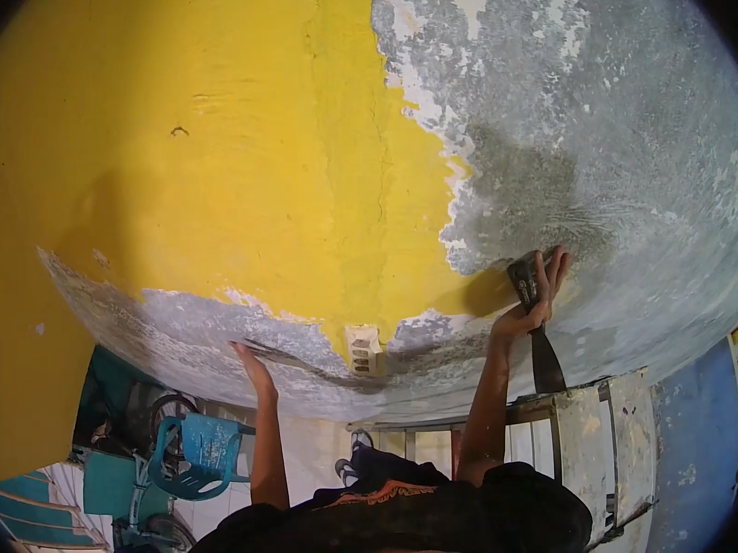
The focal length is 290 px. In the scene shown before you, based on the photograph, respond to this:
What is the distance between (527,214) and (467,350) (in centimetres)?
38.3

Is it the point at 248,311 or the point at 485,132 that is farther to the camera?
the point at 248,311

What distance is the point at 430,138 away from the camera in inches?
8.40

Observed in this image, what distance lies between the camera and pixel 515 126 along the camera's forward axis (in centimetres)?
19.2

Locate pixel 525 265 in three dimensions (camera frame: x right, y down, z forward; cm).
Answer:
(19.3, -1.4, 31.1)

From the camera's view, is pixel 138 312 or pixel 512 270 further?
pixel 138 312

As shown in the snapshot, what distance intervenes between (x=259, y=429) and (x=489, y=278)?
1.582 feet

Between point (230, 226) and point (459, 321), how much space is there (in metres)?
0.388

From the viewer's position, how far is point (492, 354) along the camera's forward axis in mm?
376

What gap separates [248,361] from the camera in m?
0.538

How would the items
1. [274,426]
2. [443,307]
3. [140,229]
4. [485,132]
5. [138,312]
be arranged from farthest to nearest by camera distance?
1. [138,312]
2. [274,426]
3. [443,307]
4. [140,229]
5. [485,132]

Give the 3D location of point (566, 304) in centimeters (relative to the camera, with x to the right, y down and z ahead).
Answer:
(35.1, 4.7, 41.4)

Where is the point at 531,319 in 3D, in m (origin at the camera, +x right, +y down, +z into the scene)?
(0.202, 0.052, 0.309)

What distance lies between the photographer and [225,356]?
2.395 feet

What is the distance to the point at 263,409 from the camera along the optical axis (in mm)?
484

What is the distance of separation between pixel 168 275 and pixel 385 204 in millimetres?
380

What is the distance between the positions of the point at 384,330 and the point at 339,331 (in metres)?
0.082

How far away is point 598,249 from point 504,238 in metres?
0.160

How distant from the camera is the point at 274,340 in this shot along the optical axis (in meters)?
0.572

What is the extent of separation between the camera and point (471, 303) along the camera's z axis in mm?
424

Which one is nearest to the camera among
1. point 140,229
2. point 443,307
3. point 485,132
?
point 485,132

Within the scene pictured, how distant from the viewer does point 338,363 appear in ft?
2.180
